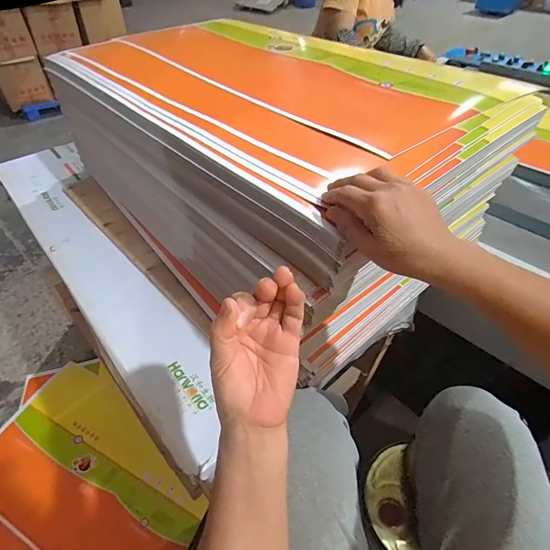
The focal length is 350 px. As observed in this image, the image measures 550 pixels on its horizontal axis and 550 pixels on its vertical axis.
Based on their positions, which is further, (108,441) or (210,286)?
(108,441)

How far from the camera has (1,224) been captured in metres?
1.99

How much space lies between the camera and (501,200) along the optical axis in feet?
3.27

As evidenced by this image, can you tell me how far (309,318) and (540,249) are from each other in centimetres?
70.3

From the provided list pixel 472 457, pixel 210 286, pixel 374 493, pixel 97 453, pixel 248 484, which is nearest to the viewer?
pixel 248 484

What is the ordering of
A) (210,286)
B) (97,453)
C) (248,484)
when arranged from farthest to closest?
1. (97,453)
2. (210,286)
3. (248,484)

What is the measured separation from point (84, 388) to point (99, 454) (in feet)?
0.91

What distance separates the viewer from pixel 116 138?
2.073 feet

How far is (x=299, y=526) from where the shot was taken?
35.5 centimetres

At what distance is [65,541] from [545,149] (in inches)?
76.49

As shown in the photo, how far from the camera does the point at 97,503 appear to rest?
3.650 ft

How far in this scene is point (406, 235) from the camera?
29.9 centimetres

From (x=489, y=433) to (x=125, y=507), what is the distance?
1147 mm

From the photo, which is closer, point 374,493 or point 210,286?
point 210,286

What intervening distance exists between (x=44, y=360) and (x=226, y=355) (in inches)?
60.51

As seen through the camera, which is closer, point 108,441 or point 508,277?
point 508,277

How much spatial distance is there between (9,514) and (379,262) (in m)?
1.39

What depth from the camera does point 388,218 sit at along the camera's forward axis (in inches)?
11.93

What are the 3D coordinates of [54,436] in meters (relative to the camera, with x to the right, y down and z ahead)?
(-0.791, 0.579, 1.204)

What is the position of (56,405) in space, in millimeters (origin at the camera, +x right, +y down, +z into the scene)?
(-842, 502, 1294)

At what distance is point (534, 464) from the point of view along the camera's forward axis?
0.41 m

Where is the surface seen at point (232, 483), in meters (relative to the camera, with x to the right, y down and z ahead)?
(-0.035, 0.171, 0.278)

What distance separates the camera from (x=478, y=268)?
28.9 centimetres
